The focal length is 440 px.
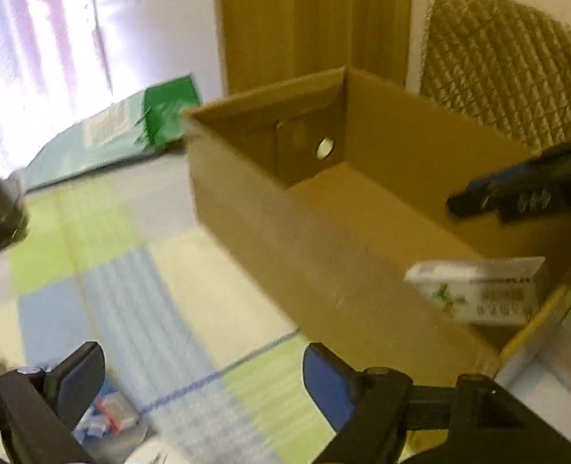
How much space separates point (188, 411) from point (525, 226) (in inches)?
13.05

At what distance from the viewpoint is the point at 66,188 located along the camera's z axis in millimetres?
510

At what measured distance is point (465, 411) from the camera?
81 mm

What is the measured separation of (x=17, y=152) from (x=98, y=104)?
33.1cm

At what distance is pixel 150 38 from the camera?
3.019 ft

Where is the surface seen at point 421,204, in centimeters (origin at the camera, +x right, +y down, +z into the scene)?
(15.2, -3.1, 46.9)

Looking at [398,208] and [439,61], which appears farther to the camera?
[439,61]

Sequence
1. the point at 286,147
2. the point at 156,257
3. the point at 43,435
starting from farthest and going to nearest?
the point at 286,147 > the point at 156,257 > the point at 43,435

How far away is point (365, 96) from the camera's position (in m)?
0.469

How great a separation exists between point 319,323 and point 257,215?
92mm

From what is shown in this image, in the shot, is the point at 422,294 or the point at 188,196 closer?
the point at 422,294

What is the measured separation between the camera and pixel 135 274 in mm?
395

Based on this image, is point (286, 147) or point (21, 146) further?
point (21, 146)

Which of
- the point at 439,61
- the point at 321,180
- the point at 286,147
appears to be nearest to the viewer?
the point at 286,147

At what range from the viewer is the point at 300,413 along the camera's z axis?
0.958ft

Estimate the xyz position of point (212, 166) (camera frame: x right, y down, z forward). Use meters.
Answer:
(-0.060, -0.055, 0.361)

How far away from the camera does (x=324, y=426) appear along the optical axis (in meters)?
0.284

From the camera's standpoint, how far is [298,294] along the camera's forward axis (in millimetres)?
325

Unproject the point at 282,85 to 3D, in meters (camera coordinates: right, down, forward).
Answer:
(0.001, -0.149, 0.427)

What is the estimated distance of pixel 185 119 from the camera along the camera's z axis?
0.371 m

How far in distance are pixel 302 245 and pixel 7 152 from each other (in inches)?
53.97

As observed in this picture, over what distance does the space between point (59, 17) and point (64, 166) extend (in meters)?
0.926

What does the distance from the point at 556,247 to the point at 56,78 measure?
1.412 meters
